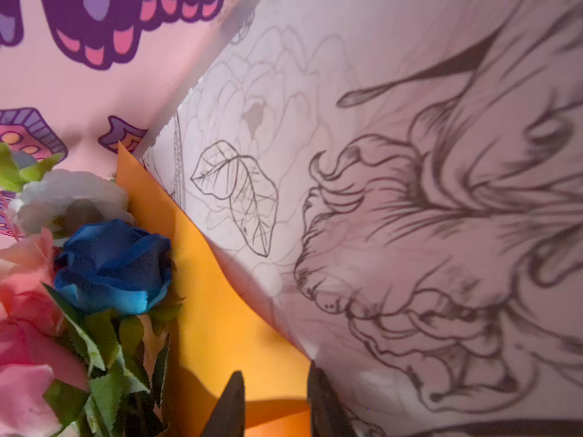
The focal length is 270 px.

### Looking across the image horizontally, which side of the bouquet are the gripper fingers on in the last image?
Right.

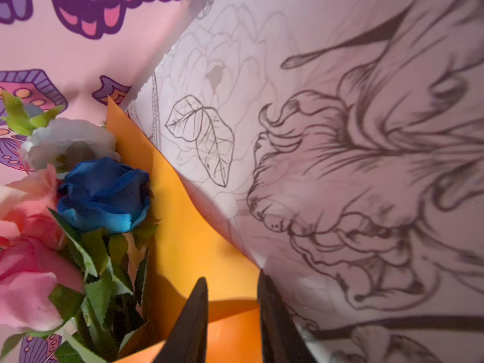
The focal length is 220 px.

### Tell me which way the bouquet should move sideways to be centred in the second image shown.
Right.

